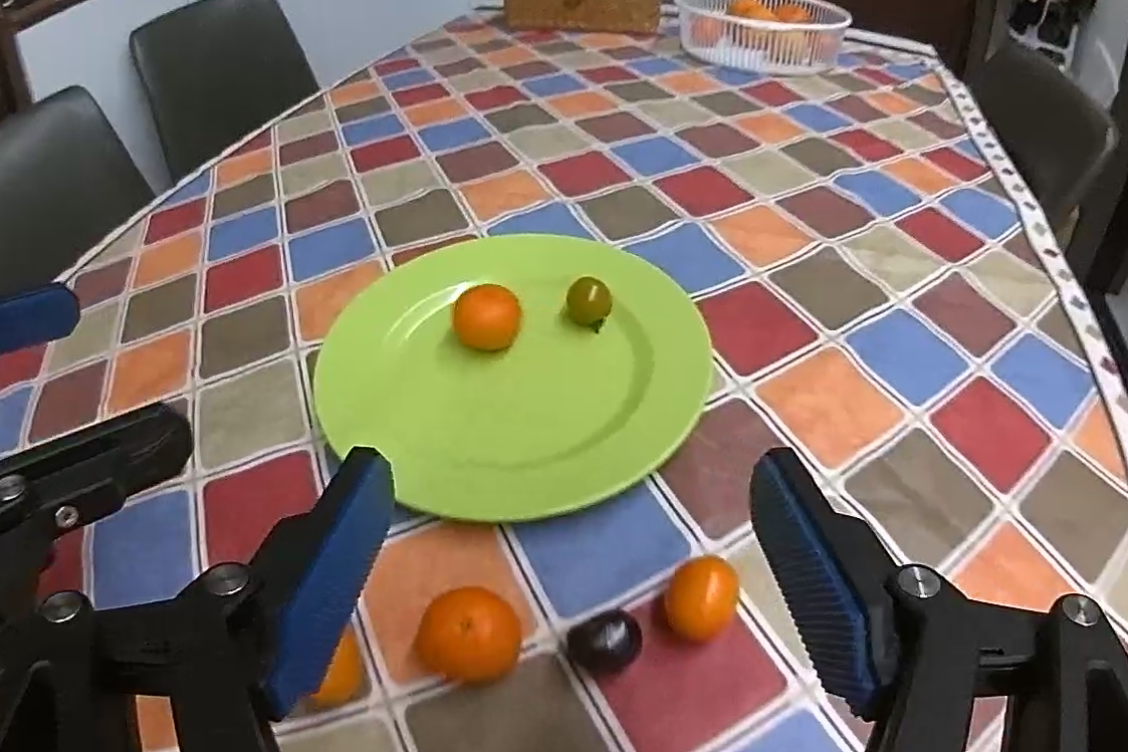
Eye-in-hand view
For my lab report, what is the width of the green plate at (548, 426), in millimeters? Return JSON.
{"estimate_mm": 216}
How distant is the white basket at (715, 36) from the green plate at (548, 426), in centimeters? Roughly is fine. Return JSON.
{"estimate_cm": 67}
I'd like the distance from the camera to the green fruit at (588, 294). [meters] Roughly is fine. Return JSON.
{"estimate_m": 0.36}
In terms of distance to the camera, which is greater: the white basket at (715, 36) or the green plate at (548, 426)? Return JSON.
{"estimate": "white basket"}
